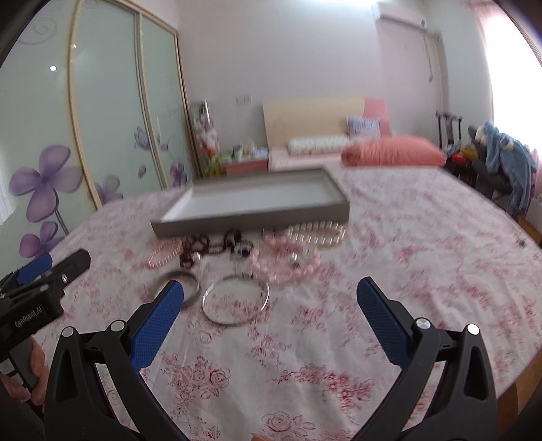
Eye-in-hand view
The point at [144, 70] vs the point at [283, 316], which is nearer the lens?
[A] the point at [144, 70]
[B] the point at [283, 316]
[B]
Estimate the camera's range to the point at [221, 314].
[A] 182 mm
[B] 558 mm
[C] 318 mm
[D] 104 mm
[A]
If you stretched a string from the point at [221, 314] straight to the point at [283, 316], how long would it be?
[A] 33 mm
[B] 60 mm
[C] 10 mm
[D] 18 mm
[B]
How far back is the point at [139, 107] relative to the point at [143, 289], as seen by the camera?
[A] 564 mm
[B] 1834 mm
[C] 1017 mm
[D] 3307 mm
[C]
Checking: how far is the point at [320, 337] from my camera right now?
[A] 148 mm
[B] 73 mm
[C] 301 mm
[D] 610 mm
[A]
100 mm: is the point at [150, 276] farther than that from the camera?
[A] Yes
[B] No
[A]
